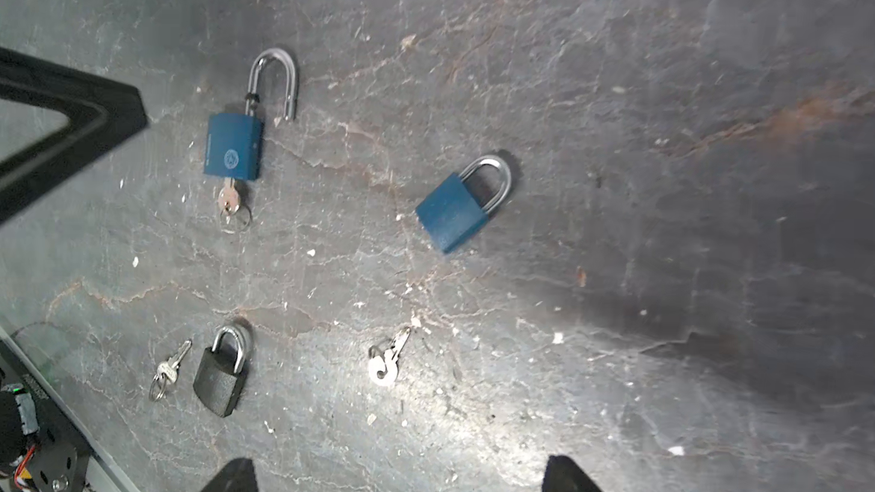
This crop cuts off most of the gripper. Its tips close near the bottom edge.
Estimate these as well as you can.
Operator: Ignoring left-right and up-down, how far ahead of the fingers along the approach axis is the dark padlock located at (220, 379) in mm? Reply in plain English.
Robot: The remaining forward travel before the fingers are even with the dark padlock located at (220, 379) is 127 mm.
Operator: Ignoring left-right and up-down, how far ahead of the fingers along the approach axis is the small silver key located at (168, 368) in mm? Reply in plain English.
Robot: The remaining forward travel before the fingers are even with the small silver key located at (168, 368) is 160 mm.
Operator: Left/right offset of the dark padlock located at (220, 379) with respect to the end effector in mm? Reply in plain English.
Robot: Seen from the wrist camera, the dark padlock located at (220, 379) is offset from the fingertips by 107 mm left.
